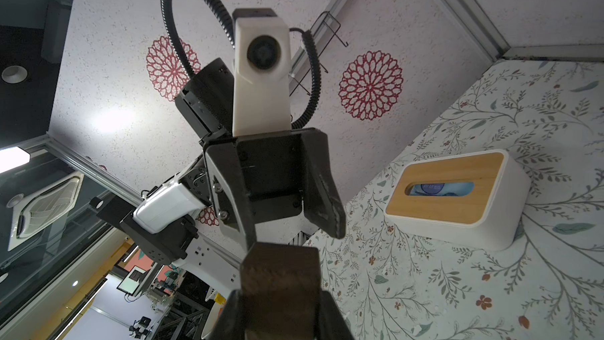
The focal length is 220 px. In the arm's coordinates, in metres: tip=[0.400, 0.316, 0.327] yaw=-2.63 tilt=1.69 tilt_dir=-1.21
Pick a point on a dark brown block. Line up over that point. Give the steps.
Dark brown block: pixel (280, 311)
Going straight down, the gripper lands: below the image
Error right in the image ≈ 0.007 m
Error up in the image ≈ -0.013 m (measured in the arm's xy plane; from this camera angle, the point appears above the landing spot)
Image right, in the arm's axes = (cos(yaw), sin(yaw)) = (cos(-2.63), sin(-2.63)) = (-0.872, -0.490)
Image up, in the arm's axes = (-sin(yaw), cos(yaw)) = (0.490, -0.872)
Move = error right * image right + error up * image up = 0.007 * (-0.872, -0.490) + (-0.013) * (0.490, -0.872) = (-0.012, 0.008) m
Target = tip + move = (0.400, 0.316) + (-0.012, 0.008) = (0.388, 0.324) m
Length of the move = sqrt((-0.012)^2 + 0.008^2) = 0.014 m
Lined up to begin with (within 0.02 m)? 0.014 < 0.02, so yes
